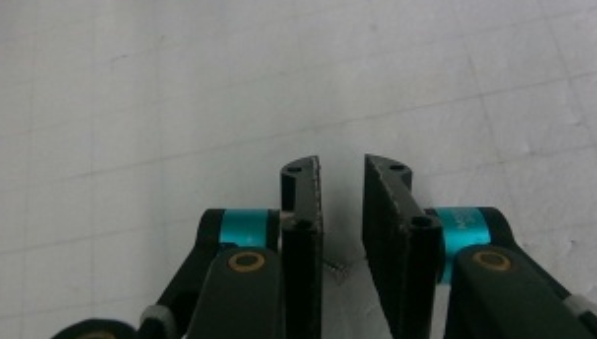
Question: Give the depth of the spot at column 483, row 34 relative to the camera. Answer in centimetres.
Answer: 12.6 cm

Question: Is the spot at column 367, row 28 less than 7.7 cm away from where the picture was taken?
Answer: nope

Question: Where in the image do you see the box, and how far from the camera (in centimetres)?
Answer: box not visible

